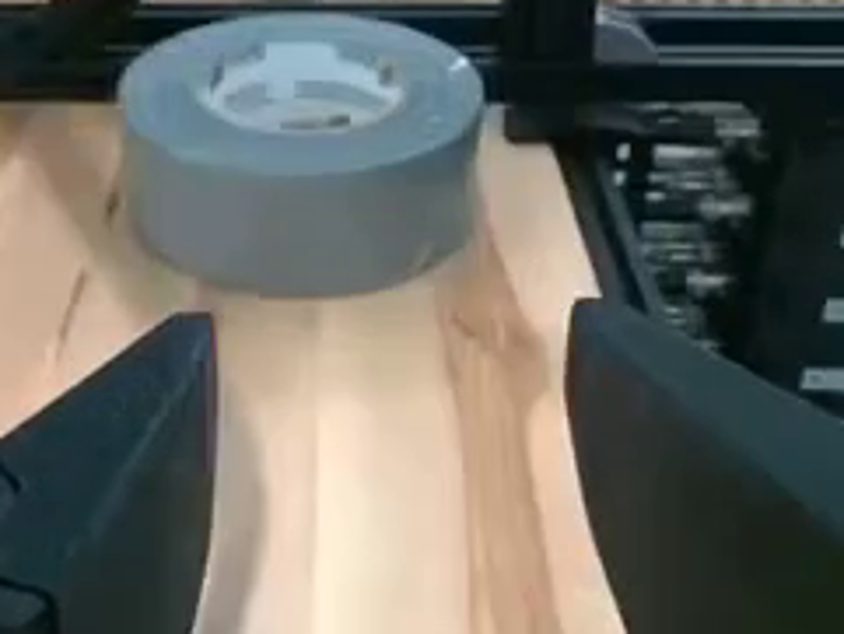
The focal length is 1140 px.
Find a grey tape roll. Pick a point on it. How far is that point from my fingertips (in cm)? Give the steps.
Where the fingertips would meet: pixel (408, 359), depth ≈ 11.0 cm
Grey tape roll: pixel (302, 152), depth ≈ 39.5 cm
Forward = object depth - fingertip depth = 39.5 - 11.0 = 28.5 cm
Right of the fingertips ≈ -1.0 cm
Down from the fingertips ≈ -2.2 cm
Straight-line distance = √(forward² + right² + down²) = √(28.5² + (-1.0)² + (-2.2)²) = 28.6 cm
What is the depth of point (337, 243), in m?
0.394
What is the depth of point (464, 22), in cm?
56.8
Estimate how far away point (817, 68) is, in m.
0.516
